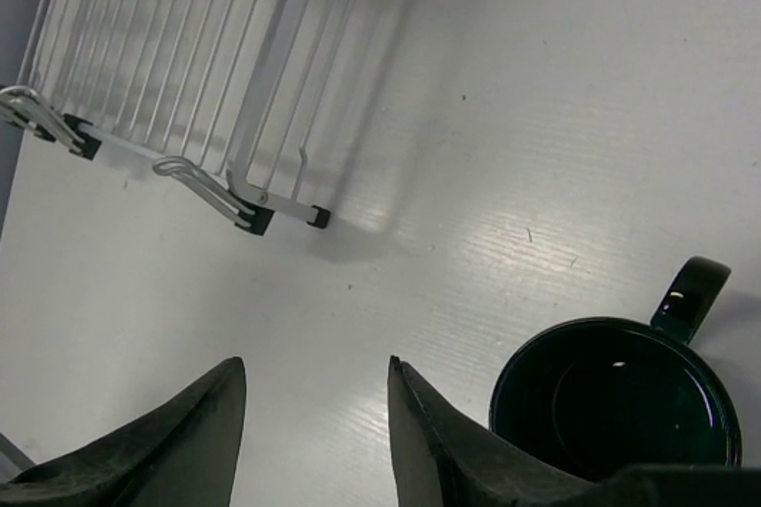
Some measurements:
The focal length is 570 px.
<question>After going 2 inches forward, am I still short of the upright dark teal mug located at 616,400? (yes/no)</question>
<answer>yes</answer>
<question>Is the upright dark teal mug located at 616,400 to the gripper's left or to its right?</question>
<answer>right</answer>
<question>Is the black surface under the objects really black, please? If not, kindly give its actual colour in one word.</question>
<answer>White</answer>
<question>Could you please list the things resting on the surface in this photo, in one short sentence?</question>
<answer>There is a dark mug and a metal wire rack.</answer>
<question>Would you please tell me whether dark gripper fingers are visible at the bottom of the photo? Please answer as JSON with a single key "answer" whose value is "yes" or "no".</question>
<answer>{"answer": "yes"}</answer>
